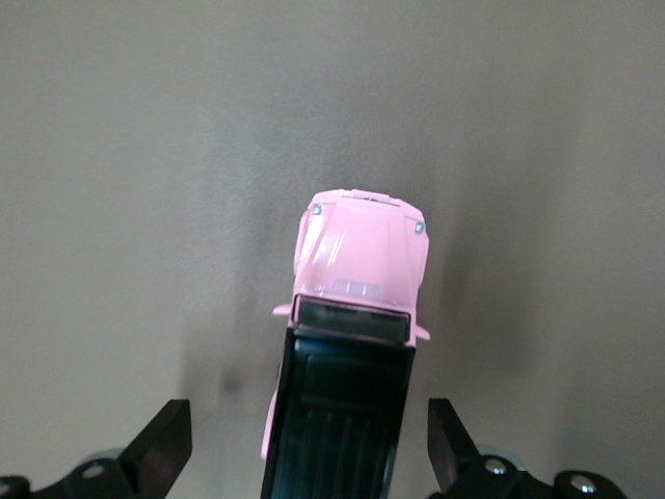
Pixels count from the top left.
Checking: how far is the spot at <406, 57> from my camera right now? Measure in centimeters. Digits only.
17.5

Depth reading at the spot at <48, 129>? Measure in centimeters. Digits only.
17.6

please estimate depth for the spot at <299, 159>
Measure in centimeters. Digits only.
17.7

